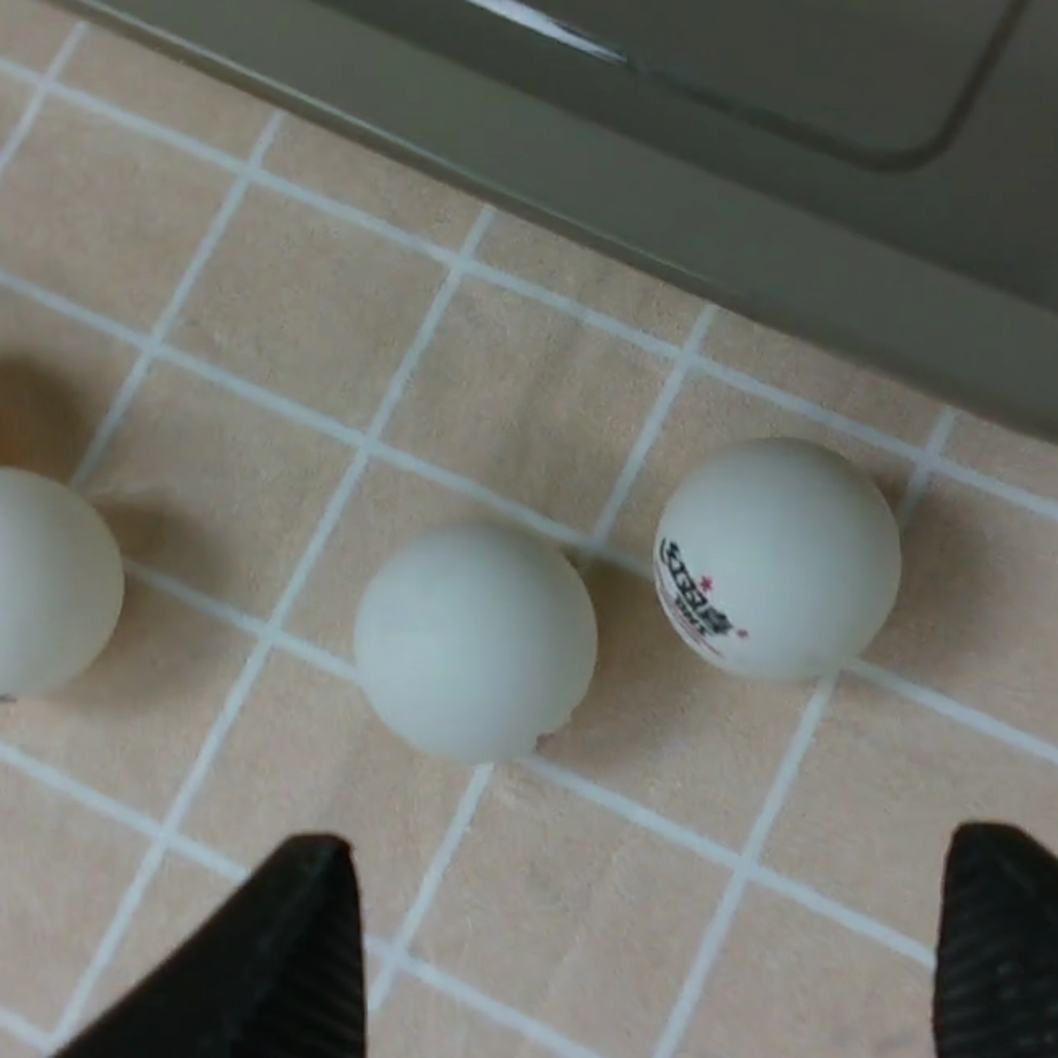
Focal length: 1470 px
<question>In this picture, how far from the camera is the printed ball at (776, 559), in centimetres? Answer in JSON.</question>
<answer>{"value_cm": 22.2}</answer>
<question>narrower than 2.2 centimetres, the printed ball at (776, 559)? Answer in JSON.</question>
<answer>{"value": false}</answer>
